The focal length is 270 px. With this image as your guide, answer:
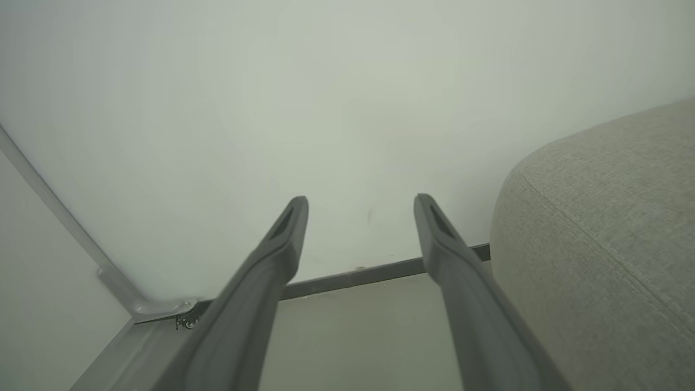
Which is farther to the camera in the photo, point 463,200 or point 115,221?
point 115,221

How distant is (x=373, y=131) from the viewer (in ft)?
1.653

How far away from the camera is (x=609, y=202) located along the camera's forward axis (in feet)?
0.659

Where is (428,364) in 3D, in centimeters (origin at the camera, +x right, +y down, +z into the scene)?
(14.5, 27.1, 49.4)

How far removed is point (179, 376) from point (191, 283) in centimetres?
84.1

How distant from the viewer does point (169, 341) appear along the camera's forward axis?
760 mm

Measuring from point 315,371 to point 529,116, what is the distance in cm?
62.6

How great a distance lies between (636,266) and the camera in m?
0.163

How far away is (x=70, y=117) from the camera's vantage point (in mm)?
541

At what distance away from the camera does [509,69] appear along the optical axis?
0.427 m

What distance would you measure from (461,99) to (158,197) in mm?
677

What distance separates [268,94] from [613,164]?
484 mm

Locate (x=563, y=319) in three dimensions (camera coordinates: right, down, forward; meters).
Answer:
(0.172, 0.083, 0.215)

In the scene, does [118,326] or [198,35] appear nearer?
[198,35]

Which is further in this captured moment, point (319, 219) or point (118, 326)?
point (118, 326)

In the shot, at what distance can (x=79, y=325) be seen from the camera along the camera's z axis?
2.098 ft

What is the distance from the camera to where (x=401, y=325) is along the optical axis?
578 millimetres
